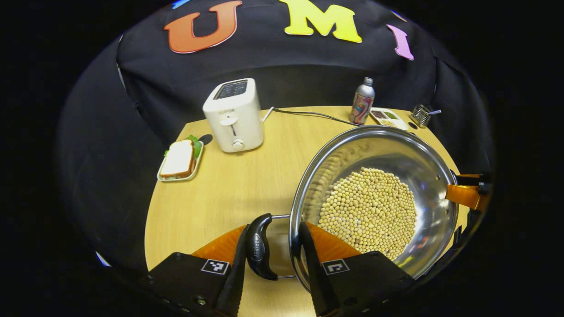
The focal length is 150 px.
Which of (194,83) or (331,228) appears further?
(194,83)

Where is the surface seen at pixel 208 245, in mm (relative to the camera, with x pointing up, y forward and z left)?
(-76, 85, 57)

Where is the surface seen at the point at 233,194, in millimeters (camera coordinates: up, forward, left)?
(-89, 300, 105)

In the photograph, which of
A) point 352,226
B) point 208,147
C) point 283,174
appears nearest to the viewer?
point 352,226

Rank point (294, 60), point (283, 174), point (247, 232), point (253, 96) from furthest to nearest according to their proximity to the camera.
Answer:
point (294, 60), point (283, 174), point (253, 96), point (247, 232)

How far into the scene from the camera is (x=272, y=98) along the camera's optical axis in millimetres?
593

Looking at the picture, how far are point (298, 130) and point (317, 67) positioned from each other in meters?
0.358

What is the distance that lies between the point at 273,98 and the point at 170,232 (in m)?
0.649

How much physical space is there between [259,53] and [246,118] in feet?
1.213

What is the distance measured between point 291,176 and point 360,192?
0.564ft

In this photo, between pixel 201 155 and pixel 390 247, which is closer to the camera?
pixel 390 247

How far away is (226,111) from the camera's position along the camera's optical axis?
0.921 ft

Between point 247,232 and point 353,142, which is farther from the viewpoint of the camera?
point 353,142

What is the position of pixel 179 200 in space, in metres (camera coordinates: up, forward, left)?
(-0.114, 0.281, 0.247)

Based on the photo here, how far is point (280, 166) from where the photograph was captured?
35.5 centimetres

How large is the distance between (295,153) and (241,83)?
0.917 feet

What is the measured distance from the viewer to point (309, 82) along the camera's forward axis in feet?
1.821

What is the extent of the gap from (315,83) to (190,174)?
0.609 metres

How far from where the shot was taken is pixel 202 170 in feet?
1.134

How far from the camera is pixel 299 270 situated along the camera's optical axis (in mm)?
91

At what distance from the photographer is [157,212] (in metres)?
0.251

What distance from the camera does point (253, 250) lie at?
10.0 centimetres

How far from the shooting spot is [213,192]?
304 millimetres
